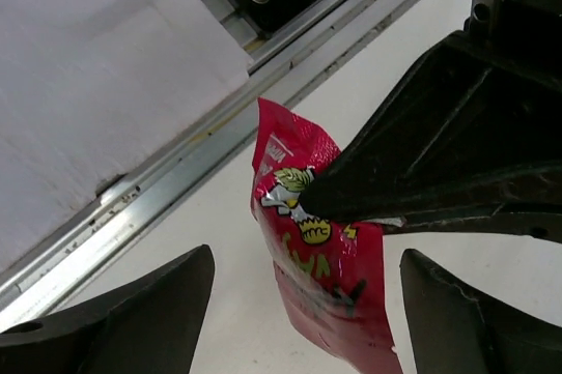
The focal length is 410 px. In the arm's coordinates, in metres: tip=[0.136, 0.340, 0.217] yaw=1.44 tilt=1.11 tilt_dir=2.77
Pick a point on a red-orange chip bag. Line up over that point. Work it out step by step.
Red-orange chip bag: at (328, 263)
Spot straight below the gripper: (305, 258)
Error right in the image ≈ -0.002 m
Error up in the image ≈ -0.002 m
Image right, in the arm's axes = (cos(yaw), sin(yaw)) = (cos(1.44), sin(1.44)) = (0.130, 0.991)
Image up, in the arm's axes = (-sin(yaw), cos(yaw)) = (-0.991, 0.130)
Move = error right × image right + error up × image up = -0.002 × (0.130, 0.991) + (-0.002) × (-0.991, 0.130) = (0.002, -0.002) m
New position = tip + move = (0.136, 0.340) + (0.002, -0.002) = (0.138, 0.338) m
Length of the move = √(0.002² + (-0.002)²) = 0.003 m
Lined up to begin with (within 0.02 m)? 0.003 < 0.02, so yes
